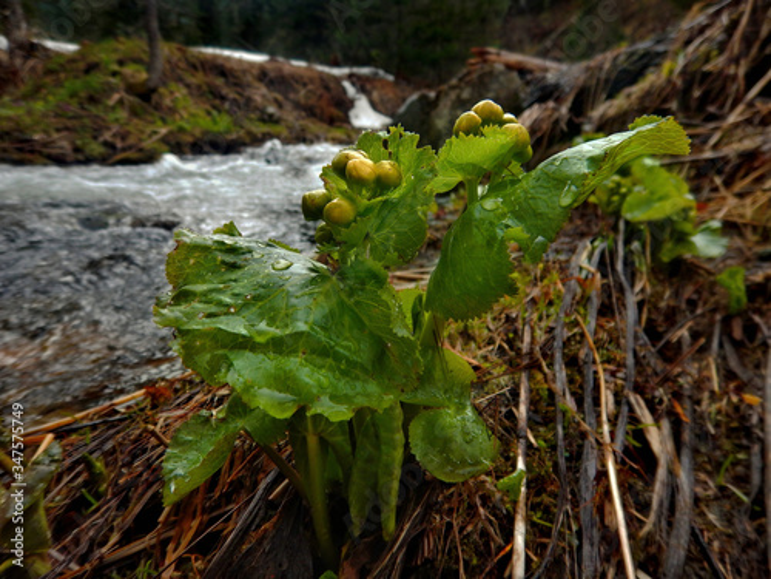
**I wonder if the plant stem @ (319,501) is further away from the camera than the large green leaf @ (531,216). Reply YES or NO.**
YES

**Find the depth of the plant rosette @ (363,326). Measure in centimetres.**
Maybe 17.5 centimetres.

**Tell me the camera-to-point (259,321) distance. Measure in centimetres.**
16.8 centimetres.

